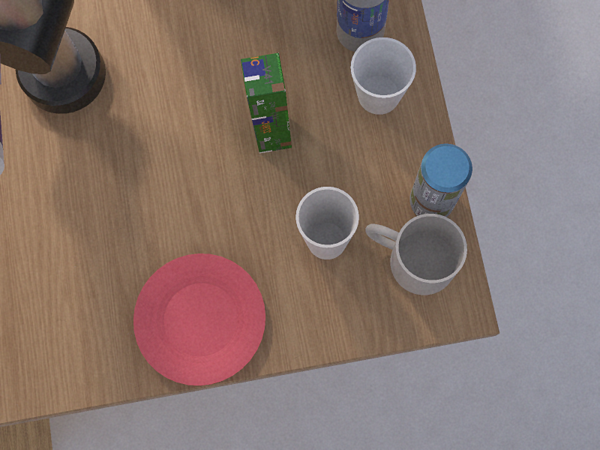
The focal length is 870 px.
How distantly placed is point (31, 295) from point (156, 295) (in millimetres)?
149

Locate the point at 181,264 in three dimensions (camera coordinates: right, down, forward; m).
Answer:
(-0.138, 0.046, 1.012)

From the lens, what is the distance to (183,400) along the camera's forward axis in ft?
6.088

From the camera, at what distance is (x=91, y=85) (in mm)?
1048

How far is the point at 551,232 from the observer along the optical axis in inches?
75.65

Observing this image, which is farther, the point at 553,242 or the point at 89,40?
the point at 553,242

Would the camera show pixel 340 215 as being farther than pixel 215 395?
No

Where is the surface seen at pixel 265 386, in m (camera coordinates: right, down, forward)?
(-0.073, 0.343, 1.858)

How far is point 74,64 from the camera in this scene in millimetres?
1029

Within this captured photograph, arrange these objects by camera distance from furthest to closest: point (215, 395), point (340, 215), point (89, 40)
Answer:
1. point (215, 395)
2. point (89, 40)
3. point (340, 215)

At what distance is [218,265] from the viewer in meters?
1.011

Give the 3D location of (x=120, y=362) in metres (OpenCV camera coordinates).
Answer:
(-0.205, 0.157, 1.000)

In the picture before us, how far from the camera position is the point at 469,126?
1.985 metres

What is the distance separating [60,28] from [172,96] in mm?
177

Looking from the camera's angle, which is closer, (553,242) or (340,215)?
(340,215)

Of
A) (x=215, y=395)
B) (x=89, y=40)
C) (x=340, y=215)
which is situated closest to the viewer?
(x=340, y=215)

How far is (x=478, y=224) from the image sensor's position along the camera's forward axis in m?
1.930

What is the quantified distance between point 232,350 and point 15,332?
0.833 ft

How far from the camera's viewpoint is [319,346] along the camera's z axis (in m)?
0.999

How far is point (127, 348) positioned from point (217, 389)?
881mm

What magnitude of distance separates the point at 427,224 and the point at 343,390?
0.936 metres

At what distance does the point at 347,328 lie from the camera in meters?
1.003

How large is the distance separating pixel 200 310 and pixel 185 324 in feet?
0.075
